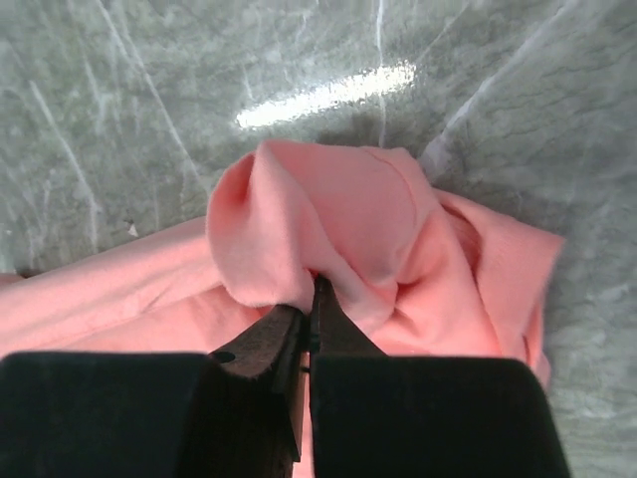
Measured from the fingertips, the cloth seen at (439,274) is 0.067 metres away.
